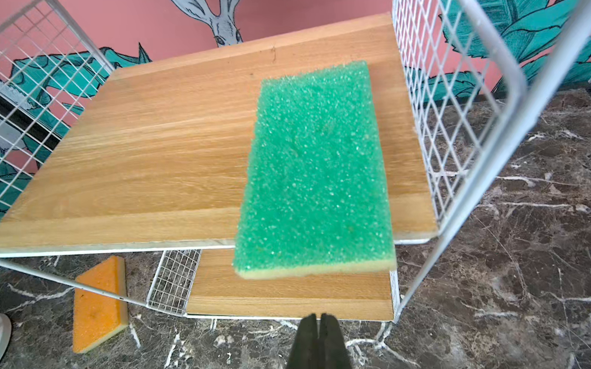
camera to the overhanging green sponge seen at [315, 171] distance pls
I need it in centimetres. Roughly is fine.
12cm.
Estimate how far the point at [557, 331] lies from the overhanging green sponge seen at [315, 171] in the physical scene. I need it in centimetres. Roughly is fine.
36cm.
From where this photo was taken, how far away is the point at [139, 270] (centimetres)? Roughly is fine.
45cm.
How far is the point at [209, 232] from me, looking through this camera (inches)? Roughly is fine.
6in.
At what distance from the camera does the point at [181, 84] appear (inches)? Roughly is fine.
9in.
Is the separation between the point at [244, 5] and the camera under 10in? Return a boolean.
False
